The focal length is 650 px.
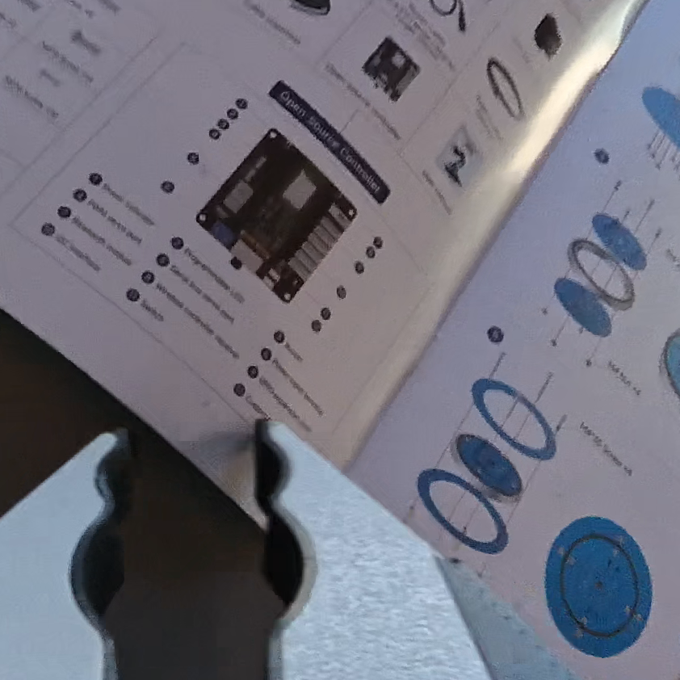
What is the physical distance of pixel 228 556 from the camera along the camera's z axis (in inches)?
5.86

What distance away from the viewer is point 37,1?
17.0 centimetres

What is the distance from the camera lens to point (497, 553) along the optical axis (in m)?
0.18

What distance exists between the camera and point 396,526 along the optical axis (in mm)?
102

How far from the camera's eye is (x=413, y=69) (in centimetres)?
20.8

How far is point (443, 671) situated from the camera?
0.07 metres

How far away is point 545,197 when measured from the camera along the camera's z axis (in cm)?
23.5

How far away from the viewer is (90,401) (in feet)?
0.48
